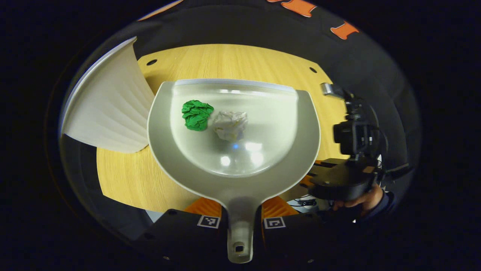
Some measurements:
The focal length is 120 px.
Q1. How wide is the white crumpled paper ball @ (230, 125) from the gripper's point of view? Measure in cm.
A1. 4.1 centimetres

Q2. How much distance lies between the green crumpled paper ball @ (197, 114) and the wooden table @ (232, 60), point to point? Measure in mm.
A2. Around 382 millimetres.

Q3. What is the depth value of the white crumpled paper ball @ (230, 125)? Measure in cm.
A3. 14.6 centimetres.

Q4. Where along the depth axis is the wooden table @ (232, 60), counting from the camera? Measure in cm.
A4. It's 37.3 centimetres away.

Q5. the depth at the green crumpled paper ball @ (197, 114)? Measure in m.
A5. I'd say 0.139 metres.

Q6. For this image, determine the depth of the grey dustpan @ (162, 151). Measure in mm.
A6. 108 millimetres or so.

